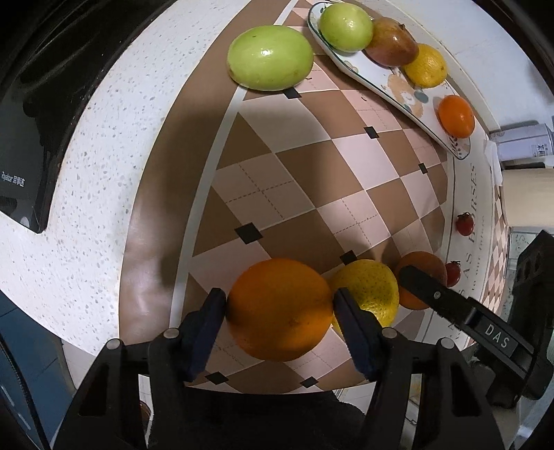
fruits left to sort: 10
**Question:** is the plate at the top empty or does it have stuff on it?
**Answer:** it has fruit on it

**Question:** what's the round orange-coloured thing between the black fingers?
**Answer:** it looks like an orange.

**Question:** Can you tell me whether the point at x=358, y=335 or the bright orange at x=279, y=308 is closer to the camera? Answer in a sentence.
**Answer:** The point at x=358, y=335 is the nearer one.

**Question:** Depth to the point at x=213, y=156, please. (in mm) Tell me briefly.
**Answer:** 134 millimeters, roughly.

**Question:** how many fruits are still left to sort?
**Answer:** 10 fruits

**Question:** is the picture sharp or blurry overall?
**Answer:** mostly sharp

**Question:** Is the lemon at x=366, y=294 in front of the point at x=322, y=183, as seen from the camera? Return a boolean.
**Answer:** True

